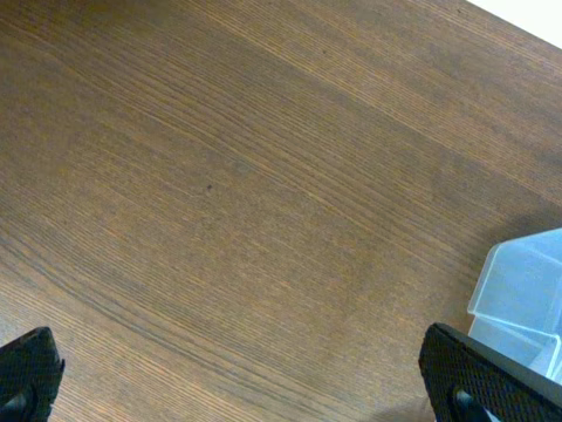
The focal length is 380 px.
Checking alignment with the container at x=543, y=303: does the arm go left or right?

The container is positioned to the gripper's right.

With 140 mm more along my pointing direction, would I still be short of the container? Return a boolean.

True

